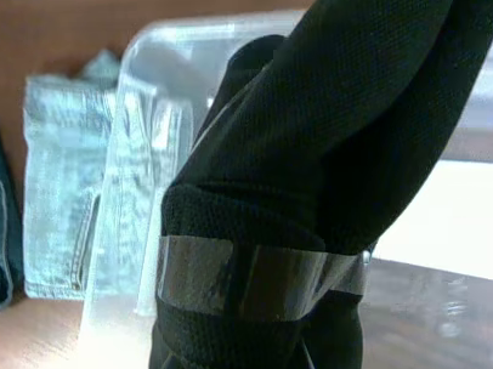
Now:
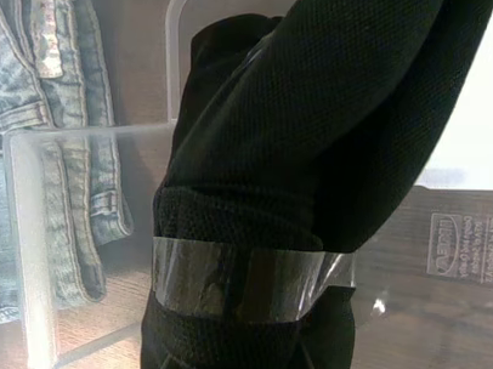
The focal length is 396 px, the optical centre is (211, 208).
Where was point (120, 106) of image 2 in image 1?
hidden
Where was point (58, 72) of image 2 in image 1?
[164, 147]
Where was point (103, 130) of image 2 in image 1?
hidden
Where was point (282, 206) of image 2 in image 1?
on the gripper
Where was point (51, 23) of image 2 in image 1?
[166, 119]
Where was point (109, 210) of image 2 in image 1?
hidden
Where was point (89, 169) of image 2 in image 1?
hidden
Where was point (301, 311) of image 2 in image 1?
on the gripper
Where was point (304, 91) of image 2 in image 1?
on the gripper
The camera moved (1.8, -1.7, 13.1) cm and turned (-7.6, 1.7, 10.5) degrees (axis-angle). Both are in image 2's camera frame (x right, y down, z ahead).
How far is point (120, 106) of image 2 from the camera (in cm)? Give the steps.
In image 1: hidden, so can't triangulate
Estimated depth ~ 23.3 cm
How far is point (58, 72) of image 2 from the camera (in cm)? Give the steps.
In image 1: (164, 147)
Lens distortion: small
With the camera's turn undone = (164, 147) rotated by (7.6, -1.7, -10.5) degrees = (135, 103)
Shift in x = 135 - 58 = 77 px
Pixels from centre = 135 - 211 = -76 px
Depth = (focal length * move right - pixels from centre * move ahead) / shift = (396 * 1.8 - (-76) * 13.1) / 77 = (712.8 - (-995.6)) / 77 = 1708.4 / 77 = 22.2 cm
